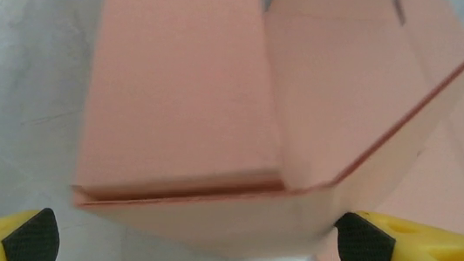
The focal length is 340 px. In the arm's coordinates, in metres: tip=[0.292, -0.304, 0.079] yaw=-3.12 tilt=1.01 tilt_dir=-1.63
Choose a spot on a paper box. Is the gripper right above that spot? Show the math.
Paper box: pixel (183, 64)
Where the gripper would land: (198, 229)
Error right in the picture ≈ -0.007 m
Error up in the picture ≈ 0.026 m
Picture right, in the arm's axes = (cos(yaw), sin(yaw)) = (cos(-3.12), sin(-3.12)) = (-1.000, -0.022)
Picture up, in the arm's axes = (-sin(yaw), cos(yaw)) = (0.022, -1.000)
Move = error right × picture right + error up × picture up = -0.007 × (-1.000, -0.022) + 0.026 × (0.022, -1.000) = (0.008, -0.026) m
Goal = tip + move = (0.292, -0.304) + (0.008, -0.026) = (0.300, -0.330) m
Distance to move = √(0.008² + (-0.026)²) = 0.027 m
Lined up (within 0.02 m)? 0.027 ≥ 0.02, so no
